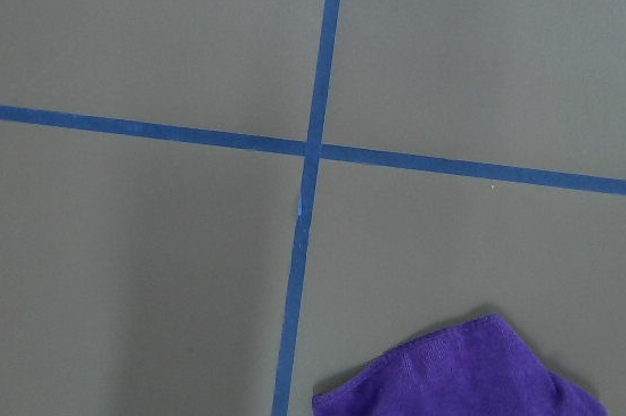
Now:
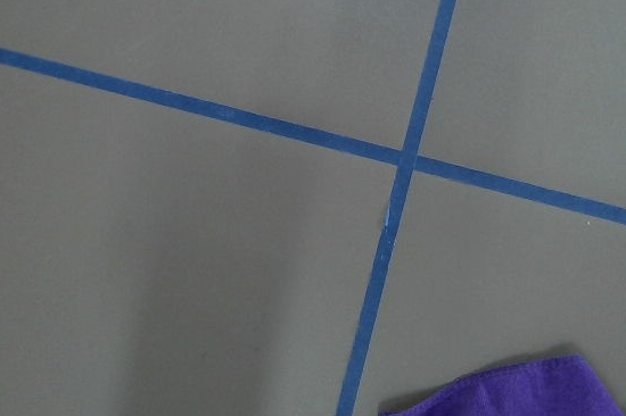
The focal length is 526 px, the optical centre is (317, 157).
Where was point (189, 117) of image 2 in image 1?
[99, 136]
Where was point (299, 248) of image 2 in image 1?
[220, 247]
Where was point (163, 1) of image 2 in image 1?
[61, 29]
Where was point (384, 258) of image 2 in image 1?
[301, 246]
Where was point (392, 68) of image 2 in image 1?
[287, 64]
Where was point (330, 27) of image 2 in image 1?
[224, 33]
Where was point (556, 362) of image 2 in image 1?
[474, 323]
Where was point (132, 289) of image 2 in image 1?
[65, 307]
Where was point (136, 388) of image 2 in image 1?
[80, 401]
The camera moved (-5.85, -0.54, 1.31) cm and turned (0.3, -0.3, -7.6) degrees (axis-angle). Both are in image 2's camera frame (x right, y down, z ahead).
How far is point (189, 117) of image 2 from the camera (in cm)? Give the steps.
Same point in image 1: (99, 136)
Lens distortion: small
Without the rotation = (99, 136) rotated by (-0.3, 0.3, 7.6) degrees = (107, 110)
Shift in x = 107 − 189 = -82 px
Pixels from centre = 107 − 317 = -210 px
Depth = (focal length × move right − pixels from centre × move ahead) ÷ shift = (526 × (-5.85) − (-210) × 1.31) ÷ (-82) = (-3077.1 − (-275.1)) ÷ (-82) = -2802 ÷ (-82) = 34.2 cm
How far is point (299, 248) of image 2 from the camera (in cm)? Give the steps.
Same point in image 1: (220, 247)
Lens distortion: small
Without the rotation = (220, 247) rotated by (-0.3, 0.3, 7.6) degrees = (212, 236)
Shift in x = 212 − 299 = -87 px
Pixels from centre = 212 − 317 = -105 px
Depth = (focal length × move right − pixels from centre × move ahead) ÷ shift = (526 × (-5.85) − (-105) × 1.31) ÷ (-87) = (-3077.1 − (-137.55)) ÷ (-87) = -2939.55 ÷ (-87) = 33.8 cm
